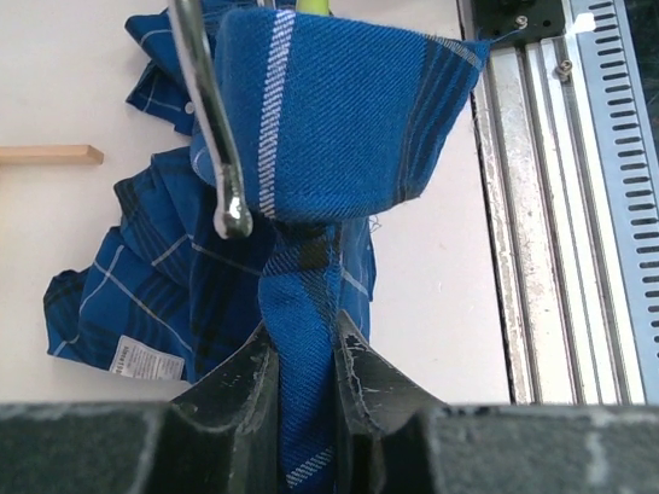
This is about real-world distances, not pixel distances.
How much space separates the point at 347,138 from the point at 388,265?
11.91 inches

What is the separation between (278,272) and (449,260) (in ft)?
0.980

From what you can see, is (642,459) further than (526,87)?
No

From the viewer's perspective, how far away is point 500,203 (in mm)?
390

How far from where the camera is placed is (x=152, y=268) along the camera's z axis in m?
0.363

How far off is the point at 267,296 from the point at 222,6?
453 millimetres

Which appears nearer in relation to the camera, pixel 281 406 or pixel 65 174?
pixel 281 406

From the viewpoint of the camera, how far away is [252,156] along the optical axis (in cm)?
9.7

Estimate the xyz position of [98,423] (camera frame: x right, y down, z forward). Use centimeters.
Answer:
(-1.7, 1.3, 3.3)

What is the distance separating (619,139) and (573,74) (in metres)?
0.067

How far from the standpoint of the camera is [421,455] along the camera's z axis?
35 millimetres

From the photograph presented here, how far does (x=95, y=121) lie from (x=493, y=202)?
0.409 meters

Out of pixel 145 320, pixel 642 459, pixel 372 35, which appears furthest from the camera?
pixel 145 320

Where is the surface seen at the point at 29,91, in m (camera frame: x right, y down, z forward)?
(-0.342, -0.177, 0.525)

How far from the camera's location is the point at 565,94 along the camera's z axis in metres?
0.398

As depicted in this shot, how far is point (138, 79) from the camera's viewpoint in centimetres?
49.5

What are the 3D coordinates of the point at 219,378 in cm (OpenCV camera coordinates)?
(-2.1, 2.5, 8.8)

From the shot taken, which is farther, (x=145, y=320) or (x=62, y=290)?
(x=62, y=290)

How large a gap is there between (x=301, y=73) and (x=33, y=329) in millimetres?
482

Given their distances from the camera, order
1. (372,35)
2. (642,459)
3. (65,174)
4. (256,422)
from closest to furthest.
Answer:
(642,459)
(256,422)
(372,35)
(65,174)

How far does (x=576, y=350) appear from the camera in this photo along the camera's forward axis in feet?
1.163

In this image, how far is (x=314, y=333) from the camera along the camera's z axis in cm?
10.9

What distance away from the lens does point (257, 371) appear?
0.093 m
